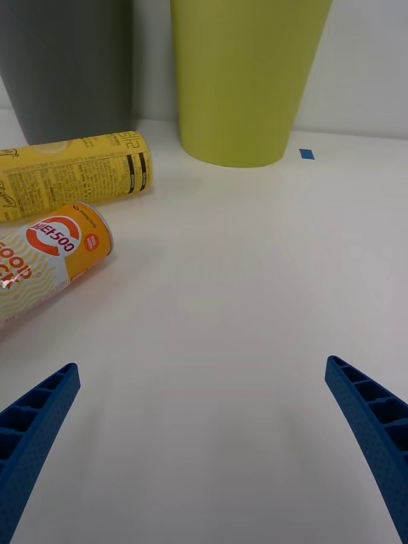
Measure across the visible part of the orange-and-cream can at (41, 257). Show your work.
Physical size ≈ 5.0 cm
Endpoints: (22, 228), (62, 289)
Size in pixels = √((62 − 22)² + (289 − 228)²) = 73 px
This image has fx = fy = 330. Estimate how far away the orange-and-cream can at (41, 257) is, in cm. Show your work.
Depth = focal length × physical size ÷ size in pixels = 330 × 5.0 ÷ 73 = 22.6 cm
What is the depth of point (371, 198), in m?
0.412
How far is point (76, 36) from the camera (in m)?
0.360
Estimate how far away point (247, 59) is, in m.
0.355
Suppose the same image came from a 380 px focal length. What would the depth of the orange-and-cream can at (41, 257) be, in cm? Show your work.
Depth = focal length × physical size ÷ size in pixels = 380 × 5.0 ÷ 73 = 26.0 cm
